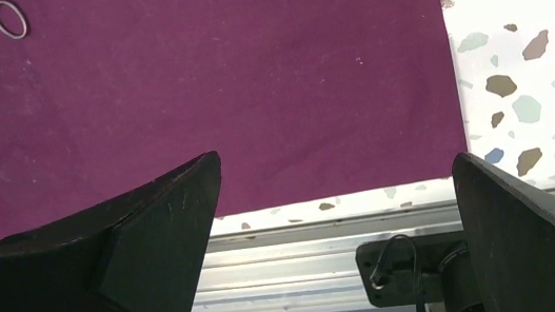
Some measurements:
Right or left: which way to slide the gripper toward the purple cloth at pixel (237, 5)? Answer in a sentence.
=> In the photo, the purple cloth at pixel (237, 5) is found to the left of the gripper.
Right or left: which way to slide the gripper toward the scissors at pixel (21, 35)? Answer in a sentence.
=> In the photo, the scissors at pixel (21, 35) is found to the left of the gripper.
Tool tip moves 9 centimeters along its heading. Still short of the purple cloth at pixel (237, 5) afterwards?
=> Yep.
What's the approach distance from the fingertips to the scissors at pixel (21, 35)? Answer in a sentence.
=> Counting only the direction the gripper points, the scissors at pixel (21, 35) is ahead of the jaw tips by 16 centimeters.
